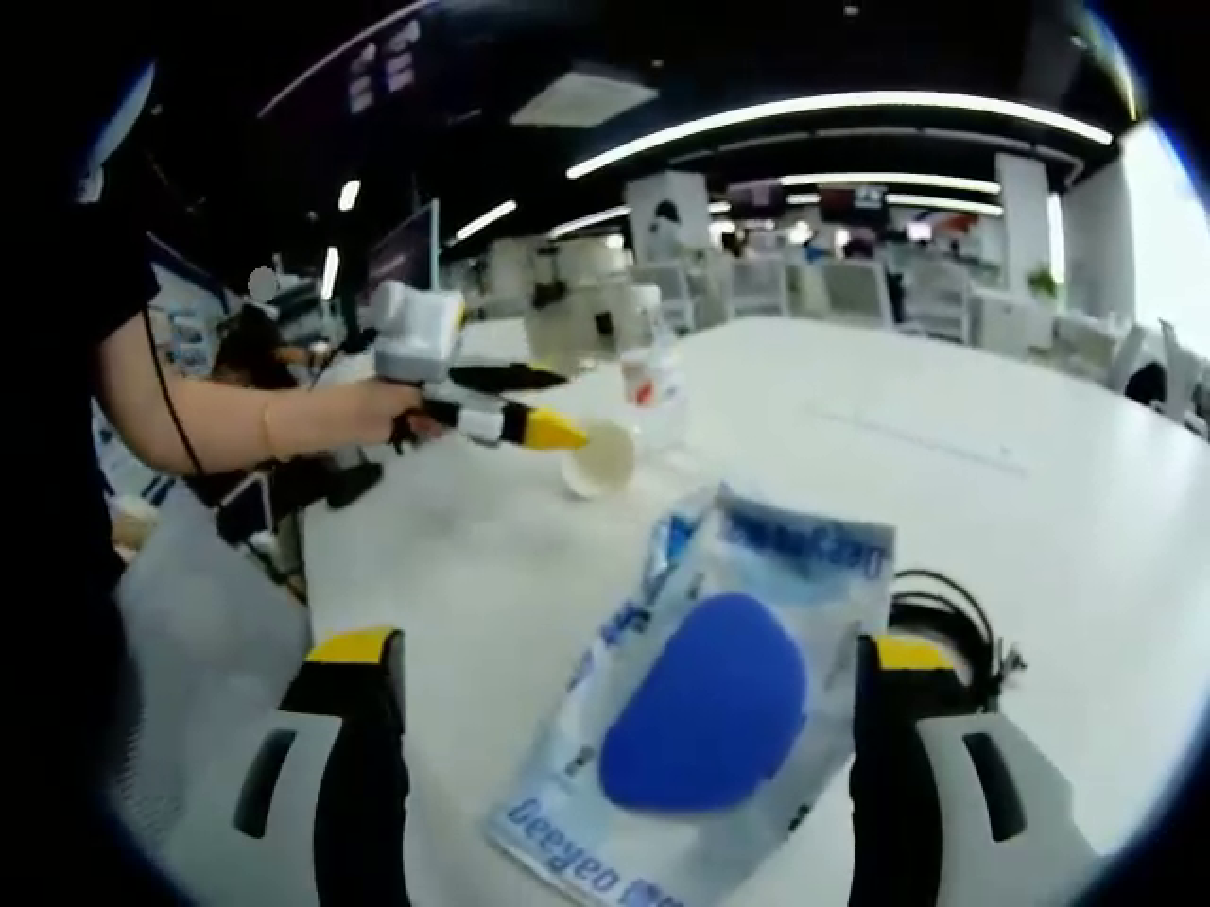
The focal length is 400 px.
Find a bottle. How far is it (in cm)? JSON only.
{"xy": [653, 376], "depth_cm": 36.9}
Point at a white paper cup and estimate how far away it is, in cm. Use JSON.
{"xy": [598, 467], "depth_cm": 36.3}
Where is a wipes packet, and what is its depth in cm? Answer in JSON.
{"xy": [821, 571], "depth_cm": 16.6}
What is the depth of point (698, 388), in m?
0.60
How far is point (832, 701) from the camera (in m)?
0.12
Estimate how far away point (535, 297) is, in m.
4.85
